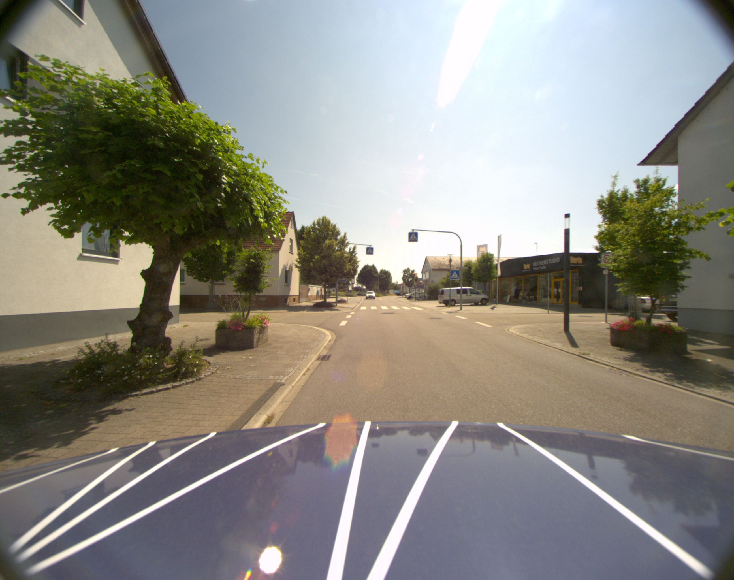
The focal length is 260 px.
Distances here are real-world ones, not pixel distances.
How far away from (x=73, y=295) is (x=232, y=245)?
14.7 ft

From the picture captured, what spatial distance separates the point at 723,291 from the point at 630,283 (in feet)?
13.7

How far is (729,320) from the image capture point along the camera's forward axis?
7938mm

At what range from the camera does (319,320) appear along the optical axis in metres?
14.4

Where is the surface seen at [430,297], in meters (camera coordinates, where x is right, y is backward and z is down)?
(10.93, -45.14, 0.81)

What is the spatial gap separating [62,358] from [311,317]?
34.9 ft

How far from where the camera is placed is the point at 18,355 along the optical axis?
5.26m

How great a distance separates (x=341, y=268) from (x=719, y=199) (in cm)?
1946

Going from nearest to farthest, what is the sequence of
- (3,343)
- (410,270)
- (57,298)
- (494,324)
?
1. (3,343)
2. (57,298)
3. (494,324)
4. (410,270)

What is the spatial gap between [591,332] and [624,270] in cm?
445

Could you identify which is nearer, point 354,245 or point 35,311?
point 35,311

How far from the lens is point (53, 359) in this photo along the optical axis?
18.6ft

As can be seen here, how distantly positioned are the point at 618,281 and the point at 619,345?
1784mm

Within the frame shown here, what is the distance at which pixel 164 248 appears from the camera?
460cm

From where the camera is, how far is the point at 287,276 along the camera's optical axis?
73.9 feet

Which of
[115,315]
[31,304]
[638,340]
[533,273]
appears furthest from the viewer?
[533,273]

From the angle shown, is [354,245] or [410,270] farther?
[410,270]

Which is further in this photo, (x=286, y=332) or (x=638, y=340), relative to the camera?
(x=286, y=332)

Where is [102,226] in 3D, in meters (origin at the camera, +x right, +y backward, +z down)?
(-4.15, -4.02, -1.04)

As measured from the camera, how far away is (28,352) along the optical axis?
539 centimetres

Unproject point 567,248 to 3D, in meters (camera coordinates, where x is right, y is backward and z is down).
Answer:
(7.51, -9.74, -1.67)

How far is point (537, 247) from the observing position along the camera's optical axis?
42.7m

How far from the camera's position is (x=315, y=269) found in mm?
21321
